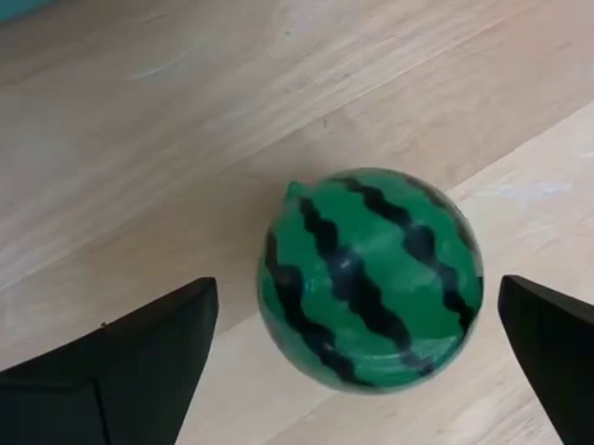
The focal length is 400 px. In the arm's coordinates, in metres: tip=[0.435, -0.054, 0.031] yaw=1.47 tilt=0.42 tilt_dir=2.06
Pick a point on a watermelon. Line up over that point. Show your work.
Watermelon: at (369, 278)
Where the gripper would land: (357, 292)
Offset right in the picture ≈ -0.007 m (measured parallel to the ground, though from here the point appears right of the landing spot)
Offset up in the picture ≈ 0.009 m
Picture right, in the arm's axes = (cos(yaw), sin(yaw)) = (cos(1.47), sin(1.47)) = (0.101, 0.995)
Picture up, in the arm's axes = (-sin(yaw), cos(yaw)) = (-0.995, 0.101)
Move = offset right × picture right + offset up × picture up = -0.007 × (0.101, 0.995) + 0.009 × (-0.995, 0.101) = (-0.010, -0.006) m
Goal = tip + move = (0.435, -0.054) + (-0.010, -0.006) = (0.425, -0.060) m
Length of the move = √((-0.010)² + (-0.006)²) = 0.012 m
Lined up before the move (within 0.02 m)? 0.012 < 0.02, so yes
